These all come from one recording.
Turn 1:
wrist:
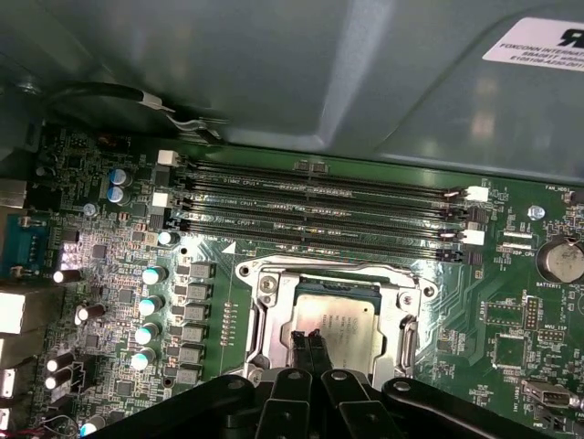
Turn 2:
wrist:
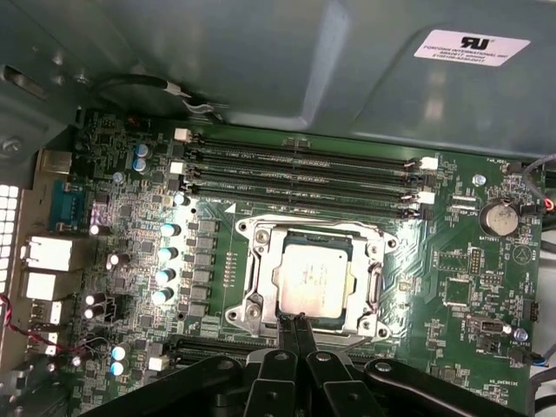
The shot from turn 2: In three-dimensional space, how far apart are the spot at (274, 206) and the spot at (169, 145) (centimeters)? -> It's about 7.9 cm.
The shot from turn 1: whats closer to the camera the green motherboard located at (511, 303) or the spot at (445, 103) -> Pretty sure it's the spot at (445, 103).
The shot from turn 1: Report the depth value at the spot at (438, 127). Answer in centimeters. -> Somewhere near 13.5 cm.
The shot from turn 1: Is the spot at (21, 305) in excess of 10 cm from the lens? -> yep
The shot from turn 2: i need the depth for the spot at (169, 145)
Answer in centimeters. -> I'd estimate 22.2 cm.
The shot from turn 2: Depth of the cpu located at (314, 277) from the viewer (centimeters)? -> Looks like 21.1 cm.
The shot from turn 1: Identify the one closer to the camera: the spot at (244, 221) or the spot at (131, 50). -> The spot at (131, 50) is closer to the camera.
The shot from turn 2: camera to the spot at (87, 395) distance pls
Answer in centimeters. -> The camera is 21.5 cm from the spot at (87, 395).
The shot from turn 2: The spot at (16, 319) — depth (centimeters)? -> Roughly 18.8 cm from the viewpoint.
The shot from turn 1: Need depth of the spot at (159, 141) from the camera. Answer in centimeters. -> Looks like 18.9 cm.
